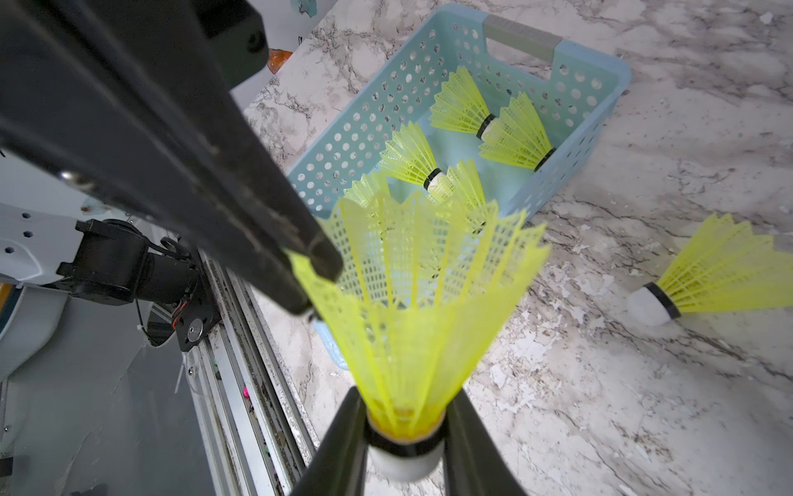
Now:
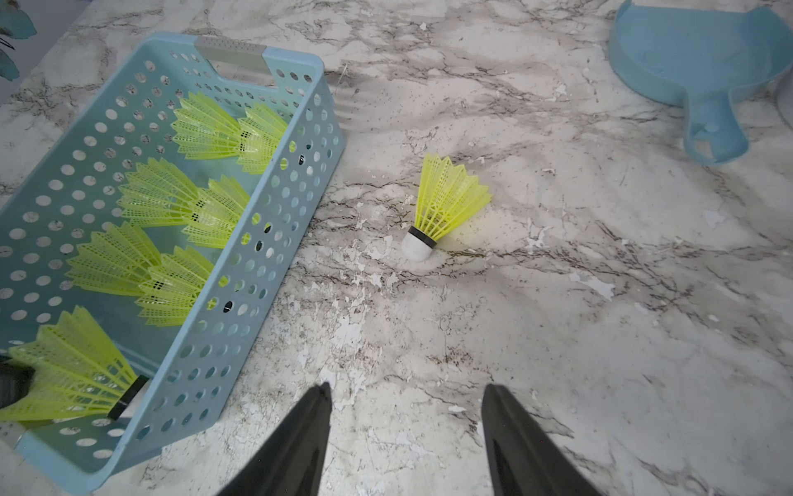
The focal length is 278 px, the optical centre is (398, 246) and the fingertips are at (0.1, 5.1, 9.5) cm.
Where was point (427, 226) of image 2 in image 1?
[674, 288]
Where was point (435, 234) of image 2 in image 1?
[682, 304]
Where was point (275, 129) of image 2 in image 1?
[529, 123]
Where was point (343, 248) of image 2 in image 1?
[551, 265]
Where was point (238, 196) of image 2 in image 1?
[474, 180]
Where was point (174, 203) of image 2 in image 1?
[416, 166]
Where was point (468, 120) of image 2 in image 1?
[789, 174]
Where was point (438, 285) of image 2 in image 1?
[655, 358]
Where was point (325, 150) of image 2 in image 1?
[575, 160]
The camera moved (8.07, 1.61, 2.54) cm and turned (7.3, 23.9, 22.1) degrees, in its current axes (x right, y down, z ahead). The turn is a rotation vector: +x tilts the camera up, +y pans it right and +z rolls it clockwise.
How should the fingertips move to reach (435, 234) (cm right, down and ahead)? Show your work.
Same point in image 1: (682, 304)
Lens distortion: small
With the camera's turn undone = (682, 304) rotated by (-7.3, -23.9, -22.1) degrees = (518, 255)
Parallax in x = 518 - 435 = 83 px
Pixels from centre = 518 - 398 = 120 px
Depth = (focal length * move right - pixels from centre * move ahead) / parallax = (278 * 8.07 - 120 * 2.54) / 83 = (2243.46 - 304.8) / 83 = 1938.66 / 83 = 23.4 cm
Right of the camera = (x - centre x) * depth / focal length = (435 - 398) * 23.4 / 278 = 3.1 cm
Down from the camera = (y - centre y) * depth / focal length = (234 - 246) * 23.4 / 278 = -1.0 cm
Offset = (right, down, depth) - fingertips = (3.1, -1.0, 23.4) - (0.1, 5.1, 9.5) = (3.0, -6.1, 13.9) cm
Is that point where the fingertips would close? no
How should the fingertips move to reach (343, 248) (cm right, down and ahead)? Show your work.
Same point in image 1: (551, 265)
Lens distortion: small
With the camera's turn undone = (551, 265) rotated by (-7.3, -23.9, -22.1) degrees = (428, 264)
Parallax in x = 428 - 343 = 85 px
Pixels from centre = 428 - 398 = 30 px
Depth = (focal length * move right - pixels from centre * move ahead) / parallax = (278 * 8.07 - 30 * 2.54) / 85 = (2243.46 - 76.2) / 85 = 2167.26 / 85 = 25.5 cm
Right of the camera = (x - centre x) * depth / focal length = (343 - 398) * 25.5 / 278 = -5.0 cm
Down from the camera = (y - centre y) * depth / focal length = (248 - 246) * 25.5 / 278 = 0.2 cm
Offset = (right, down, depth) - fingertips = (-5.0, 0.2, 25.5) - (0.1, 5.1, 9.5) = (-5.1, -4.9, 16.0) cm
Is that point where the fingertips would close? no
